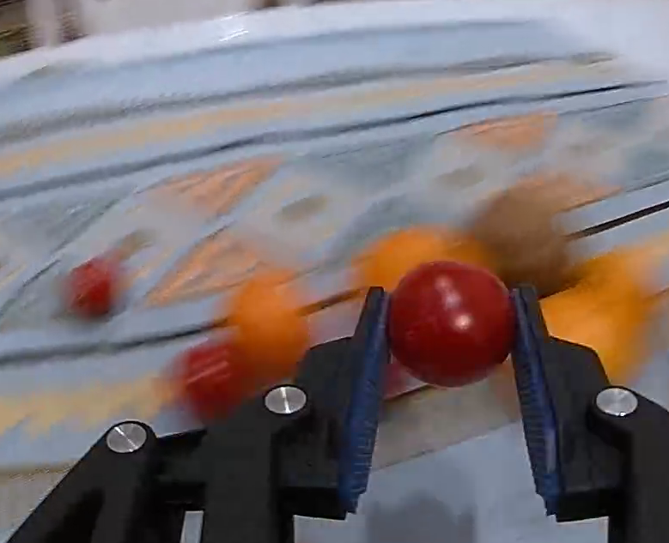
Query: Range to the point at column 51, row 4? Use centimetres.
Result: I'd say 55.3 cm.
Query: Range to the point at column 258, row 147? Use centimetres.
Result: I'd say 33.6 cm.
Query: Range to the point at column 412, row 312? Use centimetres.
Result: I'd say 10.9 cm.
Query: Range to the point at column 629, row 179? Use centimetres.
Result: I'd say 31.6 cm.
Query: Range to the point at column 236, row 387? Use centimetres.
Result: I'd say 20.9 cm.
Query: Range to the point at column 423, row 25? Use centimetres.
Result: I'd say 49.5 cm.
